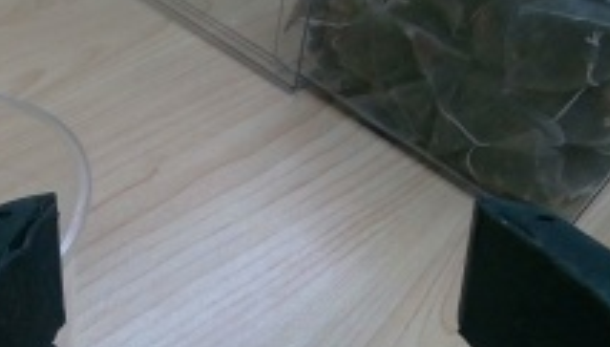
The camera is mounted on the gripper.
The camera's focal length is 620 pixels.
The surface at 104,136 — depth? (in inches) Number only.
10.7
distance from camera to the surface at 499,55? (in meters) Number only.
0.250
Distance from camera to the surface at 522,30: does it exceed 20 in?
no
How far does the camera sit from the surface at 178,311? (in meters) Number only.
0.213
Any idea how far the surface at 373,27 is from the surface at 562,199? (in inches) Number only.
4.1
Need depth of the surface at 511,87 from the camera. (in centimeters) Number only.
25.2
